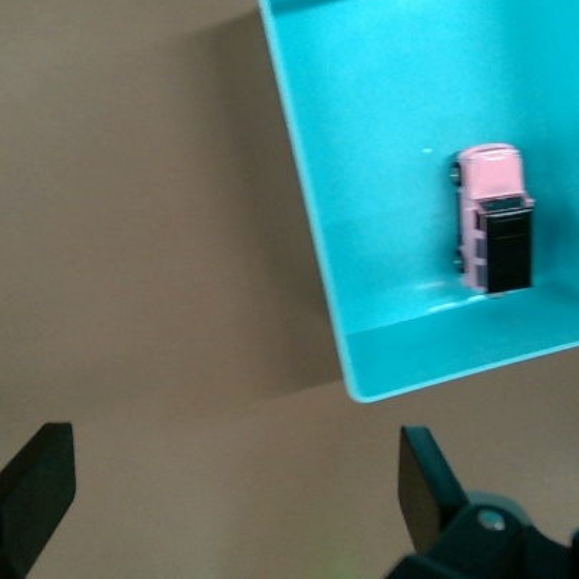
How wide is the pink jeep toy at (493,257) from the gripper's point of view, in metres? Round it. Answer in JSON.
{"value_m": 0.06}
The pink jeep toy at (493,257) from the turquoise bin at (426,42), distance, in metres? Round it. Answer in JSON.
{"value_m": 0.19}
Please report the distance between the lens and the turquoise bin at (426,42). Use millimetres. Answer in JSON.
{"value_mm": 464}
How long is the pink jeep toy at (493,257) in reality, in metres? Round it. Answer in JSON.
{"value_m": 0.13}
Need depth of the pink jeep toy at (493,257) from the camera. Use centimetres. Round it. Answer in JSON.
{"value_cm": 47}
